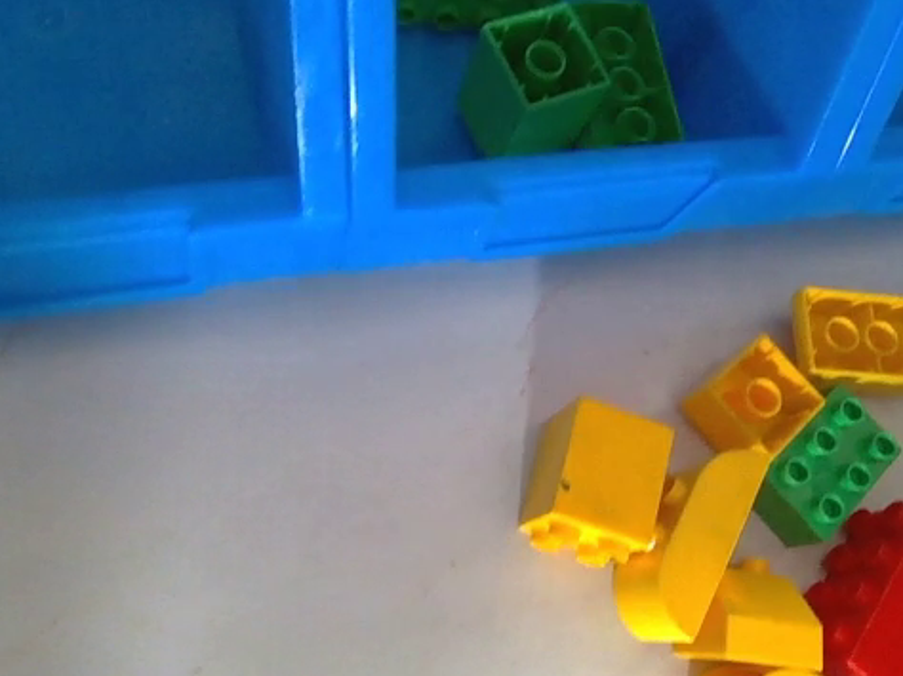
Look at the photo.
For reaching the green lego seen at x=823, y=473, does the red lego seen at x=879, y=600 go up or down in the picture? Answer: up
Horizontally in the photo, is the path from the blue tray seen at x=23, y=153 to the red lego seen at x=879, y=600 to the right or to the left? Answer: right
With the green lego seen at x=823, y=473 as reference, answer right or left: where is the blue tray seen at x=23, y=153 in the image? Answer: left
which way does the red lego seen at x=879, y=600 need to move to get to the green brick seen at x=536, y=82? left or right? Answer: left
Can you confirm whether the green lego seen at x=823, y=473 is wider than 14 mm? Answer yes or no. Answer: Yes
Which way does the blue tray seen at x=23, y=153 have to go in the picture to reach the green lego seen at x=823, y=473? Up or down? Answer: down
